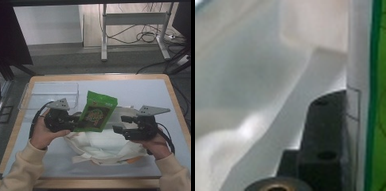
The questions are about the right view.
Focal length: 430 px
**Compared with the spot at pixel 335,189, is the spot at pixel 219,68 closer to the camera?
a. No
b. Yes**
a

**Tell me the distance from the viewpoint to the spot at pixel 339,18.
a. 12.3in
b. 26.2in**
a

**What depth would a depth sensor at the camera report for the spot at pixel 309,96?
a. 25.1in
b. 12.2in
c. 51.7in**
b

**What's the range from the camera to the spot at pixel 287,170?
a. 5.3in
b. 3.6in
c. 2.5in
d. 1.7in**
b

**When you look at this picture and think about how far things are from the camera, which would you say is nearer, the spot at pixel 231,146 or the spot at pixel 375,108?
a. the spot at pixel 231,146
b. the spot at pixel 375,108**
b

